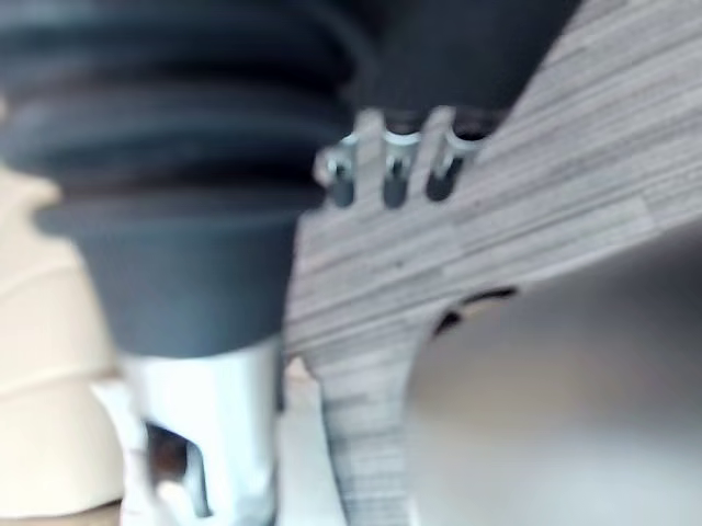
* **the point at (251,488) depth from viewpoint:** 2.6 in
* **range to the point at (462,157):** 5.2 in
* **the point at (578,187) camera depth:** 20.1 in
* **the point at (308,252) depth from viewpoint:** 30.3 in
* **camera range to the point at (624,226):** 18.4 in
* **the point at (564,487) depth from viewpoint:** 2.5 in
* **the point at (363,379) range from camera:** 24.7 in
